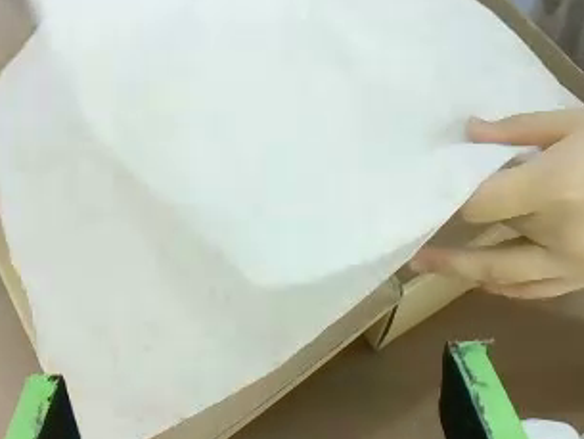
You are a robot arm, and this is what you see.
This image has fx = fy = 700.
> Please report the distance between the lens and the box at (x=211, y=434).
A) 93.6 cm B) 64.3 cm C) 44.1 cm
C)
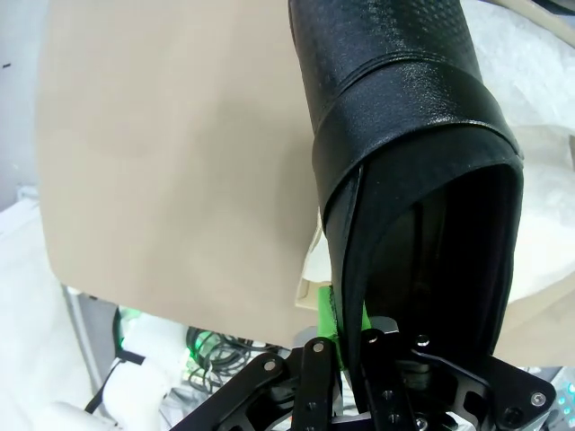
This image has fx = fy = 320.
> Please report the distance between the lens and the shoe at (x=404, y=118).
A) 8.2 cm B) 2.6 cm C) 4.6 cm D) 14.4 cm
A)
